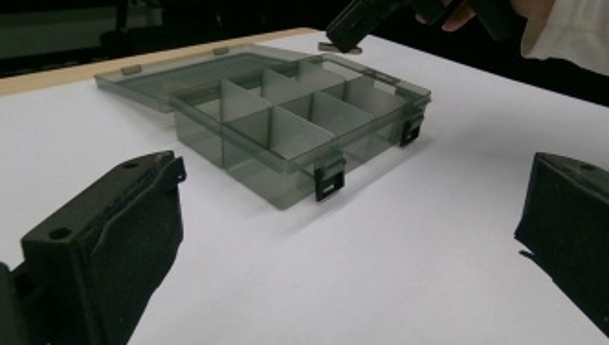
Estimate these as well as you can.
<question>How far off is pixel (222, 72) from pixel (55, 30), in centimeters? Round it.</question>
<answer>My estimate is 161 centimeters.</answer>
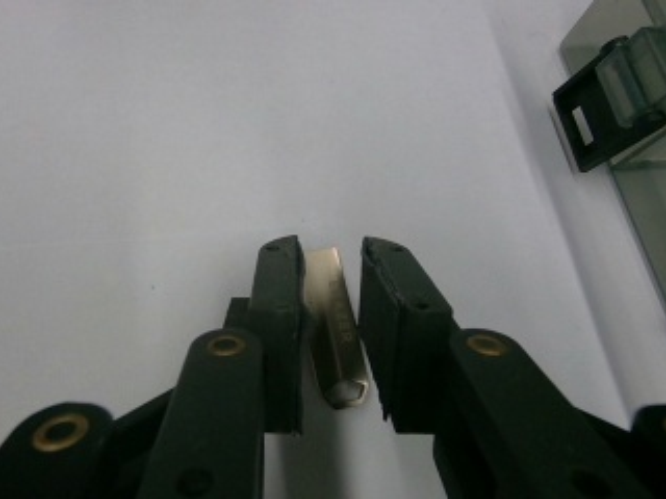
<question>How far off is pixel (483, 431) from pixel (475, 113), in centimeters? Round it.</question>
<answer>My estimate is 11 centimeters.</answer>
